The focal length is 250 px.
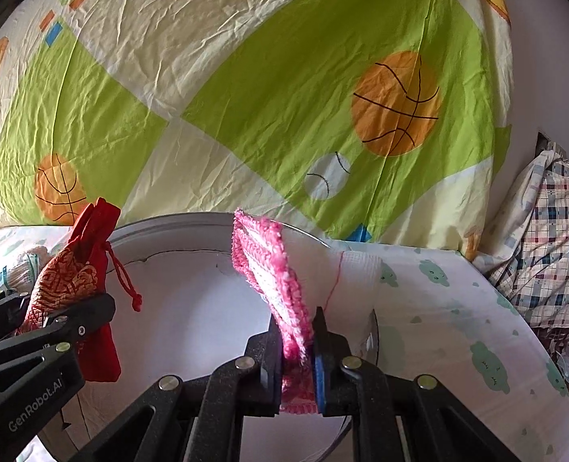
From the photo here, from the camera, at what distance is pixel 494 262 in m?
0.34

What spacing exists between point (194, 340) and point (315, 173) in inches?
9.98

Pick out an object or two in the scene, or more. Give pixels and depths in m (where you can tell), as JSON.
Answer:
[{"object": "plaid pillow", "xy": [565, 231]}, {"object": "tin", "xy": [195, 219], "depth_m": 0.270}, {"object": "red pouch", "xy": [74, 272]}]

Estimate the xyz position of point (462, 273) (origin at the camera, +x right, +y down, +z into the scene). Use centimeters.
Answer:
(28.0, 6.1, 31.1)

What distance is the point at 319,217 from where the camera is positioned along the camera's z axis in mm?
359

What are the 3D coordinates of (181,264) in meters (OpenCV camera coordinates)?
(-0.118, 0.037, 0.266)

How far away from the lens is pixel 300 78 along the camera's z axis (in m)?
0.28

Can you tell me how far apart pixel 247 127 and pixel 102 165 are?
0.749ft

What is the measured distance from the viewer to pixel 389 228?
1.202 ft

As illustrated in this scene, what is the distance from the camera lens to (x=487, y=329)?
0.661 ft

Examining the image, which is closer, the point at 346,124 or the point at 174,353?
the point at 174,353

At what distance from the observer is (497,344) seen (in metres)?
0.18

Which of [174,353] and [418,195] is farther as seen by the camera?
[418,195]

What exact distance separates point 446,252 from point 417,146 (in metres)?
0.19

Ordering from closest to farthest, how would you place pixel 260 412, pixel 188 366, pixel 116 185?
pixel 260 412, pixel 188 366, pixel 116 185

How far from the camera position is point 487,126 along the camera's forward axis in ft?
0.83

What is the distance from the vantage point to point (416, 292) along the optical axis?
268 millimetres

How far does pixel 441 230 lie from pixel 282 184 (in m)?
0.27
